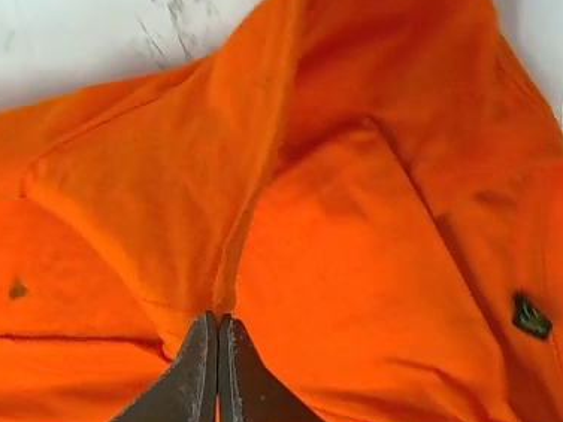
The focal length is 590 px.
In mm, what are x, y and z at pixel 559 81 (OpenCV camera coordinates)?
(108, -50, 241)

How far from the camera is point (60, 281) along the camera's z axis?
0.371 meters

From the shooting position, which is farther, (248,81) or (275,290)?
(275,290)

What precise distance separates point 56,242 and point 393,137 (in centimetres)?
22.3

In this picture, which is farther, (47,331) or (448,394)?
(47,331)

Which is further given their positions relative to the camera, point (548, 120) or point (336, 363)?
point (336, 363)

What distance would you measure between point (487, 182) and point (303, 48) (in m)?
0.096

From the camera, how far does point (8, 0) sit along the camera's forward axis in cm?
31.9

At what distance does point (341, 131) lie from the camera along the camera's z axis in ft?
0.889

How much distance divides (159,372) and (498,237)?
0.218 meters

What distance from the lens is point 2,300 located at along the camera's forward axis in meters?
0.394

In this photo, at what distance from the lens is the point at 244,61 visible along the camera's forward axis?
25.5cm

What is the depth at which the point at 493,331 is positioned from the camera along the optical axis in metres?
0.271

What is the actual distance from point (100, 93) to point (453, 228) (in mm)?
186

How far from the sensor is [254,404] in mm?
87

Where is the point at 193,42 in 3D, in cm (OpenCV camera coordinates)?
(-4.4, -8.2, 28.9)

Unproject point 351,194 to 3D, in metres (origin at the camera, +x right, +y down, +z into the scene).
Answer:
(0.032, -0.007, 0.275)

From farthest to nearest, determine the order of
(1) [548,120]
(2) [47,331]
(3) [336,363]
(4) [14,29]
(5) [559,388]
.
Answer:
(2) [47,331] > (4) [14,29] > (3) [336,363] > (5) [559,388] > (1) [548,120]

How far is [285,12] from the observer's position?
0.238 m

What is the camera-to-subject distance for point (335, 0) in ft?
0.803

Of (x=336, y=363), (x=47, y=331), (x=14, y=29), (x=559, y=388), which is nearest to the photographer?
(x=559, y=388)

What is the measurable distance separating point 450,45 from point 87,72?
0.187 metres

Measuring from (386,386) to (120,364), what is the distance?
0.176 meters
